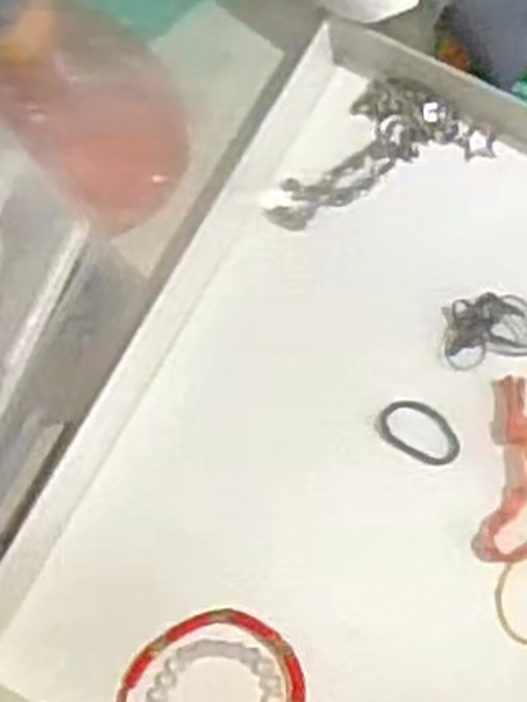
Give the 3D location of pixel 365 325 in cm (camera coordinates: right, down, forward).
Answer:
(4.9, -1.2, 52.7)

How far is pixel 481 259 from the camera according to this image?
1.714 feet

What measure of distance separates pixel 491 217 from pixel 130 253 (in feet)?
0.560

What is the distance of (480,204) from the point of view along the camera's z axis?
526mm

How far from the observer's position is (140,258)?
1.775ft

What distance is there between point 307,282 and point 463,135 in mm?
102

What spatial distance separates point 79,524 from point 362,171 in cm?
21.2

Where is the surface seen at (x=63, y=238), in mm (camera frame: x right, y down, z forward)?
(-80, -44, 475)

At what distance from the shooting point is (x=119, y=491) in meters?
0.524

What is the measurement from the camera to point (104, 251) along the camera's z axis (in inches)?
19.72

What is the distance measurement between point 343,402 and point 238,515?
7.4cm

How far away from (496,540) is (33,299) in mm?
220

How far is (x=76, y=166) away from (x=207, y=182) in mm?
67

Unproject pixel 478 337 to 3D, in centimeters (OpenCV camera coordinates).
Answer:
(9.7, -0.6, 49.6)

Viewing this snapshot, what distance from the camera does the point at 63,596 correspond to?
20.26 inches

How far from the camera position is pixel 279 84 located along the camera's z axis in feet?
1.822

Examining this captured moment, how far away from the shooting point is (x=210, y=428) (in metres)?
0.529

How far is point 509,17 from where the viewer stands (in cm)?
50.6
